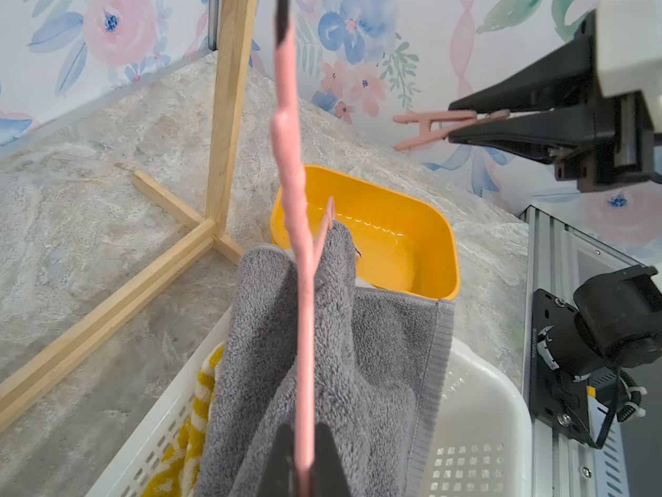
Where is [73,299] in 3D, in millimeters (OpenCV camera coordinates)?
(-271, 50, 352)

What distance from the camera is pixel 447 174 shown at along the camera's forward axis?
0.768m

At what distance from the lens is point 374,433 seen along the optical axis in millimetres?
256

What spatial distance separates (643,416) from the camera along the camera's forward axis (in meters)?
0.503

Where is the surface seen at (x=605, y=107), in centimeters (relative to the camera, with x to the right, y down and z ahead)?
(15.0, -7.3, 20.5)

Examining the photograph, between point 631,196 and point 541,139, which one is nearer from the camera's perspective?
point 541,139

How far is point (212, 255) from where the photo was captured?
1.426 feet

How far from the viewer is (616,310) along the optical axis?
0.409 metres

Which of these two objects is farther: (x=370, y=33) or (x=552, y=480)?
(x=370, y=33)

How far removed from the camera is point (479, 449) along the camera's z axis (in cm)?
32.8

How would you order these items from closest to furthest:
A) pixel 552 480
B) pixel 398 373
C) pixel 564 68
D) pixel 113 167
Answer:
pixel 564 68 < pixel 398 373 < pixel 552 480 < pixel 113 167

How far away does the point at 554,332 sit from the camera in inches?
19.60

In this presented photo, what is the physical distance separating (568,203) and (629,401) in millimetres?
348

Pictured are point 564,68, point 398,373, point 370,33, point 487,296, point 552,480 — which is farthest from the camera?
point 370,33

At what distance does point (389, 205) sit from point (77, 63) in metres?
0.508

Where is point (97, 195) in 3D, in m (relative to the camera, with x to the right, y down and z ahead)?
(-0.303, -0.065, 0.431)

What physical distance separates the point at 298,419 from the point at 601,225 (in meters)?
0.819

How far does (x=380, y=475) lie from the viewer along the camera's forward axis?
9.44 inches

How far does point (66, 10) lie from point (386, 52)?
0.510m

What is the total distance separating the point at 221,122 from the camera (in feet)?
1.039

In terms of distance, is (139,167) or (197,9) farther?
(197,9)

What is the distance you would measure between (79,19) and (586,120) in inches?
24.11

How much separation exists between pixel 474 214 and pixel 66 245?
636 millimetres
